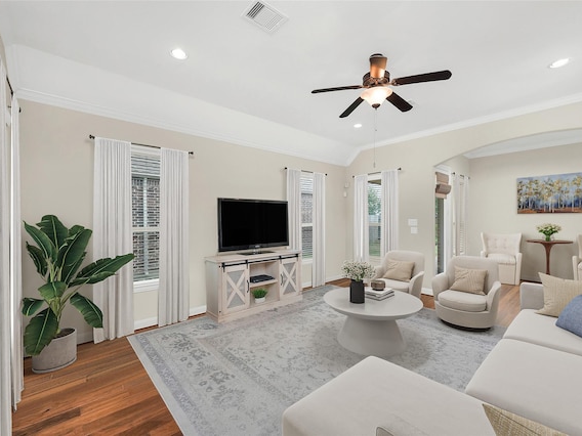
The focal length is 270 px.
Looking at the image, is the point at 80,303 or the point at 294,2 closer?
the point at 294,2

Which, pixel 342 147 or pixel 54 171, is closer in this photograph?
pixel 54 171

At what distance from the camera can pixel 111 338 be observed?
10.5ft

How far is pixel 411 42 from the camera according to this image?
7.83 ft

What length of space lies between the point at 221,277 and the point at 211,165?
1.68 meters

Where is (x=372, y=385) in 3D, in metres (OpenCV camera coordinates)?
(0.44, 0.91, 1.47)

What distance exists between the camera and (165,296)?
11.9 ft

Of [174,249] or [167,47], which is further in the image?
[174,249]

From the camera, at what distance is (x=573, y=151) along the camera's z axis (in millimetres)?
5372

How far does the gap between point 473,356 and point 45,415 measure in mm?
3675

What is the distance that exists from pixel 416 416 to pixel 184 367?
2139mm

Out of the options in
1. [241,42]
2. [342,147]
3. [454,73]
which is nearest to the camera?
[241,42]

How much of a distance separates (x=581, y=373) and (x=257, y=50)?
3.33 metres

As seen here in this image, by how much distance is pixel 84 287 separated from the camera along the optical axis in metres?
3.14

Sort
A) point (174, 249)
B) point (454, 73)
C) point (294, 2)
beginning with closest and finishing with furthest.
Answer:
point (294, 2)
point (454, 73)
point (174, 249)

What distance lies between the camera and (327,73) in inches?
114

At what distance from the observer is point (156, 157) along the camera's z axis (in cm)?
365

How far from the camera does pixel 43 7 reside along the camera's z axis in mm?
2073

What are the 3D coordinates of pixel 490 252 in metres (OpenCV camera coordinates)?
(4.52, 0.78, 6.11)

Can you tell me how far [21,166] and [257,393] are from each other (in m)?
3.20

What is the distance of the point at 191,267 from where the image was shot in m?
3.93

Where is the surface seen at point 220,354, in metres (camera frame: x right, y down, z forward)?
(-0.72, 1.41, 2.83)

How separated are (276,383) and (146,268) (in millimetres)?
2324
